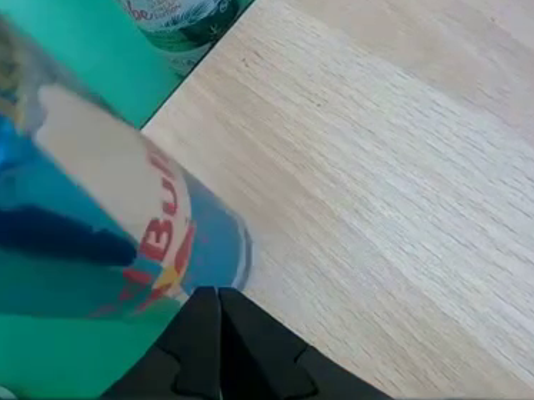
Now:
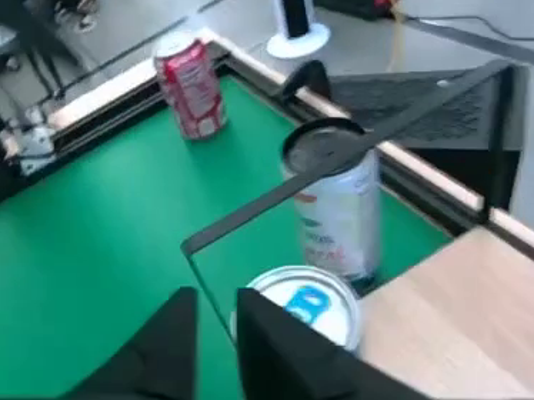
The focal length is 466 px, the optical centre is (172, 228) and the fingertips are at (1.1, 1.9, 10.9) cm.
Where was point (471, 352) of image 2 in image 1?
[382, 73]
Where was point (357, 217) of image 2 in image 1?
out of view
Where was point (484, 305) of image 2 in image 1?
out of view
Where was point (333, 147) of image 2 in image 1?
out of view
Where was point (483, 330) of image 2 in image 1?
[393, 27]
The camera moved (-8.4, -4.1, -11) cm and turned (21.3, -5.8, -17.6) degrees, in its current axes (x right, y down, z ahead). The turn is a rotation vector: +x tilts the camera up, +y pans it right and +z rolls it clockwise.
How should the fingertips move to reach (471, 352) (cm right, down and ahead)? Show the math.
Same point in image 1: (382, 73)
Lens distortion: small, but the point shifts too little to triangulate reliably
Estimated depth ≈ 28.2 cm
Right of the camera ≈ 18.3 cm
Down from the camera ≈ 7.6 cm
Offset = (right, down, depth) - fingertips = (18.3, 7.6, 28.2) - (1.1, 1.9, 10.9) = (17.2, 5.7, 17.3) cm
Would closing now pinch that exact spot? no
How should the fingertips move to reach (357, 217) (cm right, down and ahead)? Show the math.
Same point in image 1: out of view, so can't triangulate
Estimated depth ≈ 29.7 cm
Right of the camera = (x - centre x) · depth / focal length = (357 - 172) · 29.7 / 466 = 11.8 cm
Down from the camera = (y - centre y) · depth / focal length = (217 - 228) · 29.7 / 466 = -0.7 cm
Offset = (right, down, depth) - fingertips = (11.8, -0.7, 29.7) - (1.1, 1.9, 10.9) = (10.7, -2.6, 18.8) cm
Would closing now pinch that exact spot? no
